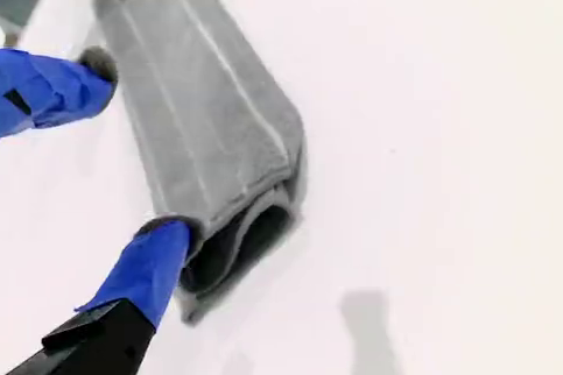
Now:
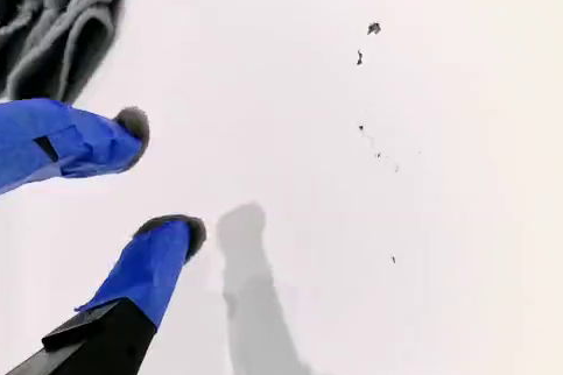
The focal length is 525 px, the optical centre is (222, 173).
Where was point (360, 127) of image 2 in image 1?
out of view
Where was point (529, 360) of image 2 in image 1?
out of view
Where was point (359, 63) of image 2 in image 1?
out of view
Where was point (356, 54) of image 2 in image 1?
out of view
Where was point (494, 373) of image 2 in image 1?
out of view
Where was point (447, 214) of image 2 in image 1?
out of view
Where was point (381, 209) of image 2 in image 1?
out of view
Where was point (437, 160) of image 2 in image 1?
out of view
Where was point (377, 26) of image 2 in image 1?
out of view
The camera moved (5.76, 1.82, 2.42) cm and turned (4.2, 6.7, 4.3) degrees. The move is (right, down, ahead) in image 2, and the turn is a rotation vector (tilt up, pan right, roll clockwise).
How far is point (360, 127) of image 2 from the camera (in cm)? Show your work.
In image 1: out of view, so can't triangulate
Depth by eye ≈ 13.9 cm
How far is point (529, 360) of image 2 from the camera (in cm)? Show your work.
In image 1: out of view, so can't triangulate
Depth by eye ≈ 9.5 cm
